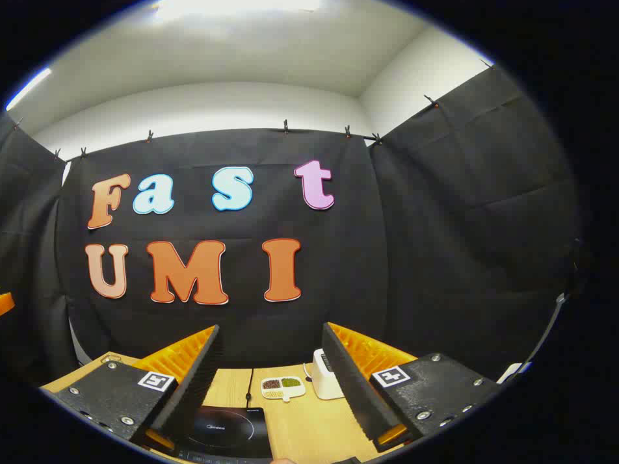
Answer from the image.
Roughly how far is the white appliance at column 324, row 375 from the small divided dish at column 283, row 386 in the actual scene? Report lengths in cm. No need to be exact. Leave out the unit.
22
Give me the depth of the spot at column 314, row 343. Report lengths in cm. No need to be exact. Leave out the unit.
83
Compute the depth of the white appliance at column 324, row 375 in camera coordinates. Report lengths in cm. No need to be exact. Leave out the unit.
46
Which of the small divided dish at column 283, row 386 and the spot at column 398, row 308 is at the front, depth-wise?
small divided dish at column 283, row 386
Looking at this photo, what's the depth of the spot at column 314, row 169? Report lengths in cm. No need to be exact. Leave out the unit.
101
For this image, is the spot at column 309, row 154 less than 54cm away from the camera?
No.
